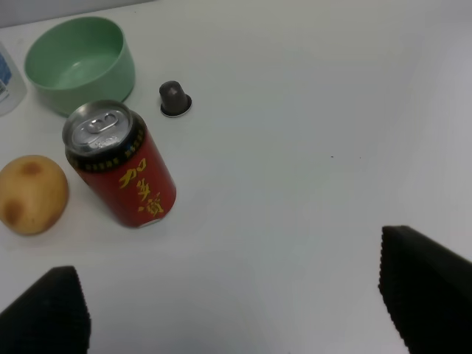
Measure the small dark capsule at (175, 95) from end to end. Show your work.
Physical span ≈ 3.9 cm
Endpoints: (174, 80), (177, 116)
Span in the image = √((177 - 174)² + (116 - 80)²) = 36 px
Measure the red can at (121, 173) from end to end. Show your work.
Physical span ≈ 11.8 cm
Endpoints: (87, 103), (146, 224)
Span in the image = √((146 - 87)² + (224 - 103)²) = 135 px
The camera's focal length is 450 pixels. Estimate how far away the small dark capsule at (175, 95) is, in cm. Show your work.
Depth = focal length × physical span / span in the image = 450 × 3.9 / 36 = 48.8 cm
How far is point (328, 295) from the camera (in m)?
0.357
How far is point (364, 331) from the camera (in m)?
0.337
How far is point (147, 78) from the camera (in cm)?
54.3
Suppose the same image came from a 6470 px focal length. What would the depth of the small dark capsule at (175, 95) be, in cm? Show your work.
Depth = focal length × physical span / span in the image = 6470 × 3.9 / 36 = 700.9 cm
